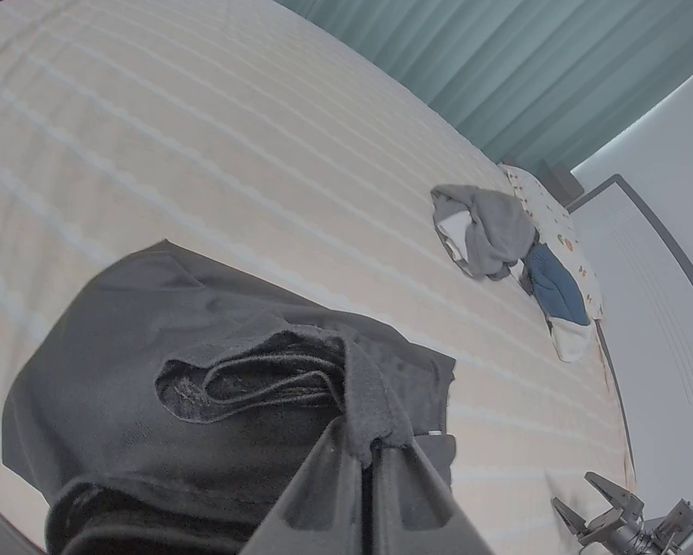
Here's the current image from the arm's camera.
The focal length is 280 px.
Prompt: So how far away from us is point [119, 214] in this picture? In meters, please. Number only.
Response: 0.216

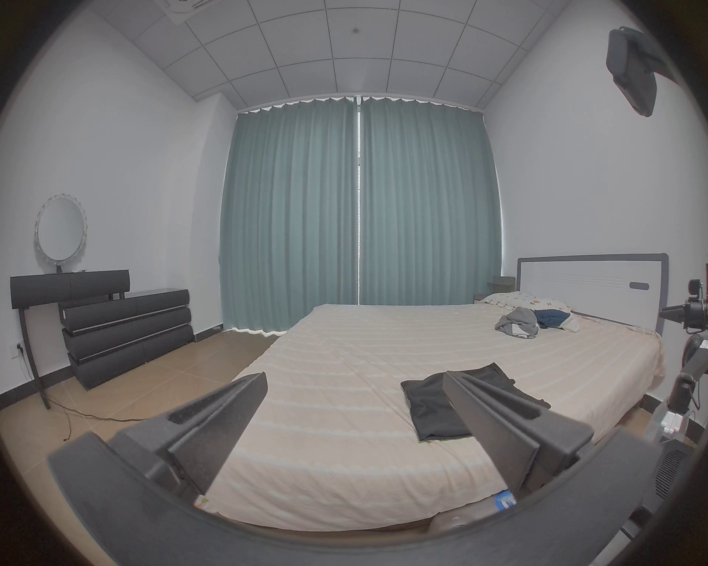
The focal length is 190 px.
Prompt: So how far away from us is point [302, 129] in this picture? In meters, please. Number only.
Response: 1.854

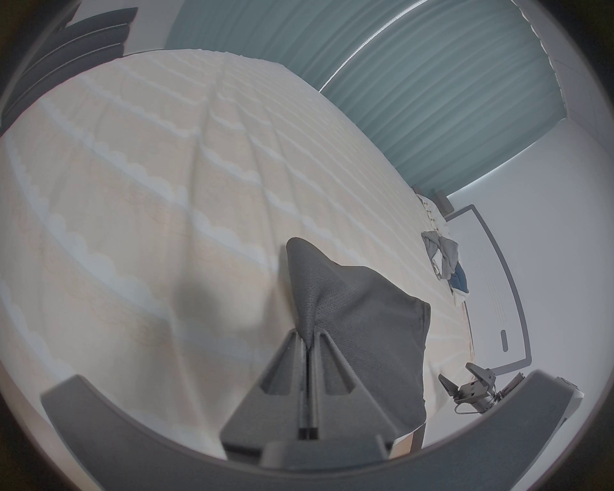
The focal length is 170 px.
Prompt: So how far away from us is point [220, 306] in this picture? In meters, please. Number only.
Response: 0.105

